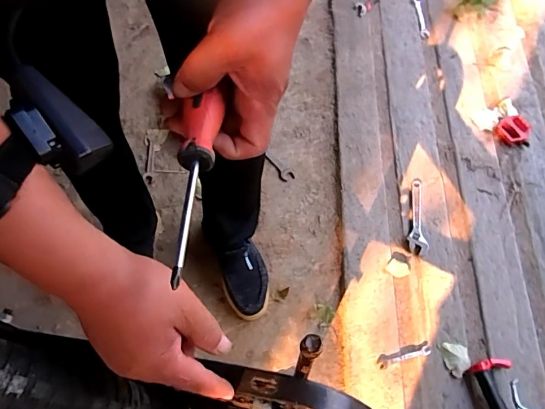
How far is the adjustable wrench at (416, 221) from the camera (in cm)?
104.0
